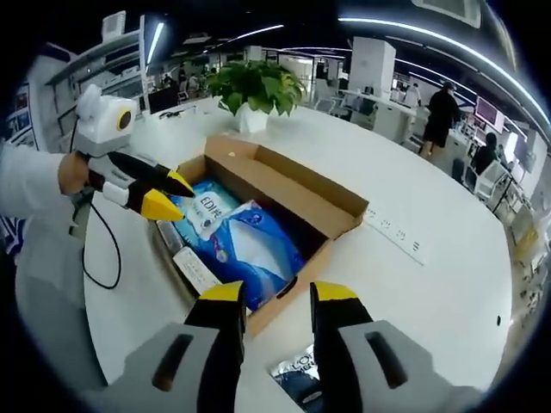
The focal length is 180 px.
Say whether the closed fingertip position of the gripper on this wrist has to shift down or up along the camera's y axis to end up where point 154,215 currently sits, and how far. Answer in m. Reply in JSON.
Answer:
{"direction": "up", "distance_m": 0.043}

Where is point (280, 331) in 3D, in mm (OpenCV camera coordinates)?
(4, 162, 188)

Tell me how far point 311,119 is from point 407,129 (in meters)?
2.659

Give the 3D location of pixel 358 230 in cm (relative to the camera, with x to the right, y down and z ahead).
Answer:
(15.4, 5.0, 31.6)

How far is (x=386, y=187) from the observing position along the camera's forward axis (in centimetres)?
42.4

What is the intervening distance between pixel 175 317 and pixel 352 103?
16.663ft

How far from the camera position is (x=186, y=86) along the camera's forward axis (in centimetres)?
457.0

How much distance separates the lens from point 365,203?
30.4 centimetres

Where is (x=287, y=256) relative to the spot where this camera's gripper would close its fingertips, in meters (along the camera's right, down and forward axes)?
(0.001, 0.005, 0.072)

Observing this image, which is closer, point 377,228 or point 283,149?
point 377,228

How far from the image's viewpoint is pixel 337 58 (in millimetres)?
4081

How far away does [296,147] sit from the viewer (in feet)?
1.861

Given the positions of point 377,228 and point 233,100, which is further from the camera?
point 233,100

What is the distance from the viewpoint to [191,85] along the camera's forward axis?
15.164 feet

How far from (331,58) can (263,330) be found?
6.439 meters

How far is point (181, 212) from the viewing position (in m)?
0.176

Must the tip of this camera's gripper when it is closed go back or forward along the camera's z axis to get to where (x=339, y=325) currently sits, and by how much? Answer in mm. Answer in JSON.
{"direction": "back", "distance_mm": 68}

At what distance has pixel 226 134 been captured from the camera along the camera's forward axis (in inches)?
25.63

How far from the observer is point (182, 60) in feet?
13.576

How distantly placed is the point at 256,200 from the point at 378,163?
18.42 inches

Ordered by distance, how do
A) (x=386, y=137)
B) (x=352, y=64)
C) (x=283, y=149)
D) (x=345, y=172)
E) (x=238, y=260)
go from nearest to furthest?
(x=238, y=260) < (x=345, y=172) < (x=283, y=149) < (x=386, y=137) < (x=352, y=64)

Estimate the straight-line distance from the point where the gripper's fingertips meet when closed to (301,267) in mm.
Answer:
70

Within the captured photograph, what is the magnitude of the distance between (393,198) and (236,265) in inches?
16.00

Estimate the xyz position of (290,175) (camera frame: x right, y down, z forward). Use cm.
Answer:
(3.1, -6.2, 40.0)

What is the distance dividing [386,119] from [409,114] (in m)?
0.440

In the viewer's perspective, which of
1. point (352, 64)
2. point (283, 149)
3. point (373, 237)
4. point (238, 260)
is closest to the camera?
point (238, 260)
